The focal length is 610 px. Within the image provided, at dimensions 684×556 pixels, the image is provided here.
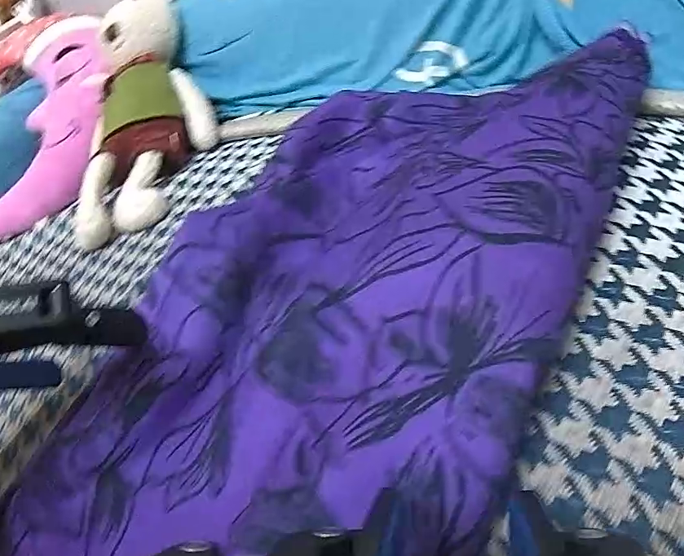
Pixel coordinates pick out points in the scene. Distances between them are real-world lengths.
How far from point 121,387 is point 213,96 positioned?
0.478m

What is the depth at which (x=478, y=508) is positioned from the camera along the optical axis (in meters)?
0.179

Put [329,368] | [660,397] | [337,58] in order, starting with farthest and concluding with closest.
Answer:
1. [337,58]
2. [329,368]
3. [660,397]

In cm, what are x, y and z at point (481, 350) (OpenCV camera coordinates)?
(4.9, 2.6, 21.0)

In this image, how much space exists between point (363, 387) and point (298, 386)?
33 millimetres

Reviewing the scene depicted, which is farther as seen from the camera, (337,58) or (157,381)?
(337,58)

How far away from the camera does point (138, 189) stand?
1.835 ft

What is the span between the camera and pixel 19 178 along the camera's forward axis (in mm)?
756

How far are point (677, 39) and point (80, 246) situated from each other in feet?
1.765

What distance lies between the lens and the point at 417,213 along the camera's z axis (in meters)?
0.270

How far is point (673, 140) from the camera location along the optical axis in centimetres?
32.7

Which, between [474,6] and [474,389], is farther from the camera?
[474,6]

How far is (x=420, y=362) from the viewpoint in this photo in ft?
0.726

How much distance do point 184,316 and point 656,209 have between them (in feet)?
0.802

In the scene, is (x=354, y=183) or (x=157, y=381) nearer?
(x=157, y=381)

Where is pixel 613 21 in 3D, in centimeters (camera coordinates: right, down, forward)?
(18.5, -19.3, 38.1)

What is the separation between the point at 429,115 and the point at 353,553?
333mm

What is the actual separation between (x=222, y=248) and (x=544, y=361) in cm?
18.1

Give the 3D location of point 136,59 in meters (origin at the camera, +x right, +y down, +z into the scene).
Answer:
(-0.245, -0.256, 0.652)

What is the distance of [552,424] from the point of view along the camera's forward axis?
214 millimetres

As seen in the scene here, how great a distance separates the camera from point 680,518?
16.2 centimetres

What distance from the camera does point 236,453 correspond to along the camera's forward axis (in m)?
0.245

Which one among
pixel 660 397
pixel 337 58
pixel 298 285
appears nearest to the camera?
pixel 660 397
